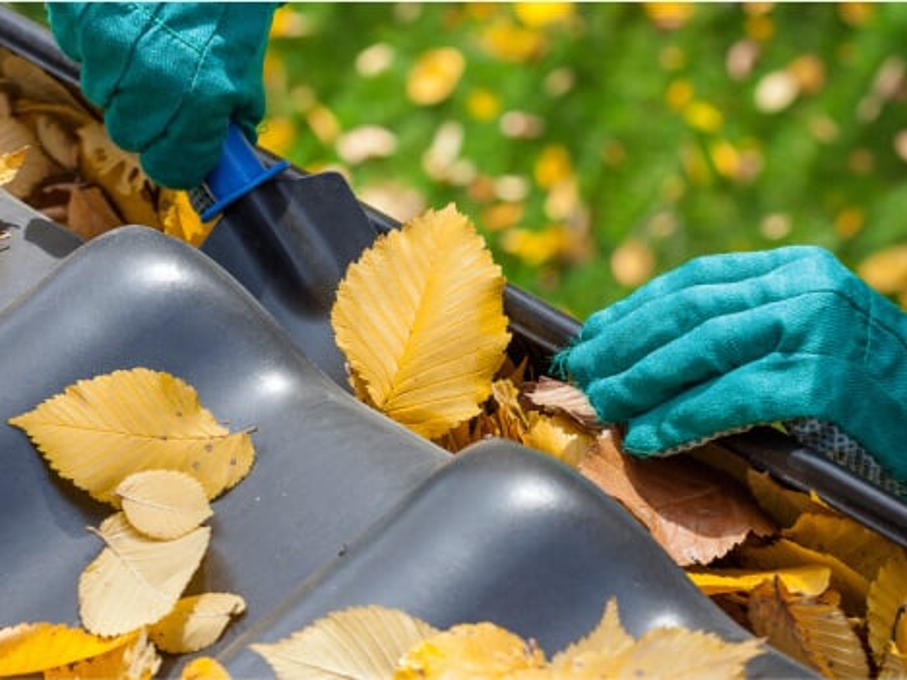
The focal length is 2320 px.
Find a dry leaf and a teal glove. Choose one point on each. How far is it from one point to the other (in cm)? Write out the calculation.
Dry leaf: at (134, 432), depth ≈ 92.3 cm
Teal glove: at (816, 382), depth ≈ 99.0 cm
Gap in the image plane ≈ 27.9 cm
Depth gap = 99.0 − 92.3 = 6.7 cm
Straight-line distance = √(gap in the image plane² + depth gap²) = √(27.9² + 6.7²) = 28.7 cm
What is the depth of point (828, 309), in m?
1.02
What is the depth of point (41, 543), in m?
0.91
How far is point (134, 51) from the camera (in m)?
1.10
